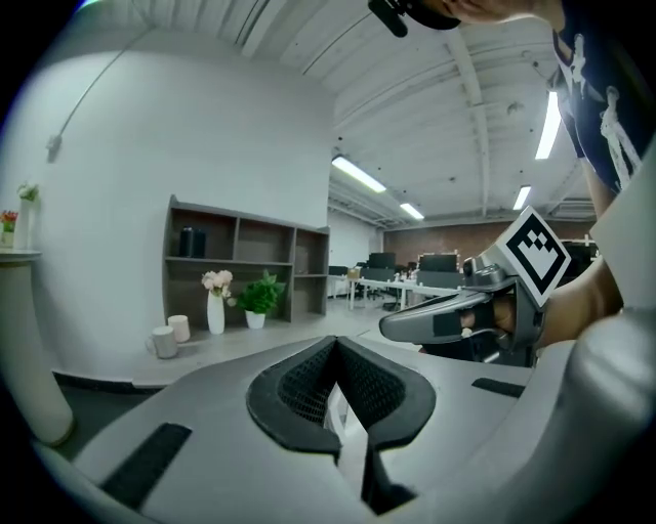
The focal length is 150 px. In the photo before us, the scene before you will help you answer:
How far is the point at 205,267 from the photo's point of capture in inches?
24.38

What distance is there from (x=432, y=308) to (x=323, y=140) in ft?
4.811

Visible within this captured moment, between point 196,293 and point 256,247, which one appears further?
point 256,247

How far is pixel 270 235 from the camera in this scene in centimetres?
86.7

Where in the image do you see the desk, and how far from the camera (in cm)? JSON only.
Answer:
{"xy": [256, 346], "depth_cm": 54.4}

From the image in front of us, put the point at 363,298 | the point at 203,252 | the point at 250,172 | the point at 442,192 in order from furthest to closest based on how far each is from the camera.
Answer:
the point at 363,298, the point at 442,192, the point at 250,172, the point at 203,252

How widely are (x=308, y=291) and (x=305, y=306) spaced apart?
0.107 m

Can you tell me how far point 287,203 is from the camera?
3.058ft

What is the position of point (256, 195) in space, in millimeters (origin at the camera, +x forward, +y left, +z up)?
(802, 424, 382)

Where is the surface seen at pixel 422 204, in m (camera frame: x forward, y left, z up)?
(3.734, -2.520, 1.597)

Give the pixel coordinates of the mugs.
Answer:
(169, 335)

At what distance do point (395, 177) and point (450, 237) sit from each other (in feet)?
9.020

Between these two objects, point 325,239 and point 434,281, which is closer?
point 325,239

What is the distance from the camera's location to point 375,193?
357.6 centimetres

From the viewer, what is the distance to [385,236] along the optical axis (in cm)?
542.3

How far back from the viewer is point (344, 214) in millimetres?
4760

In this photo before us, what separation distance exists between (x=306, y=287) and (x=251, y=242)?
0.462 meters

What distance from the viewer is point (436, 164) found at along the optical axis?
2143mm

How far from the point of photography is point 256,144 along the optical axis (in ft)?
2.511
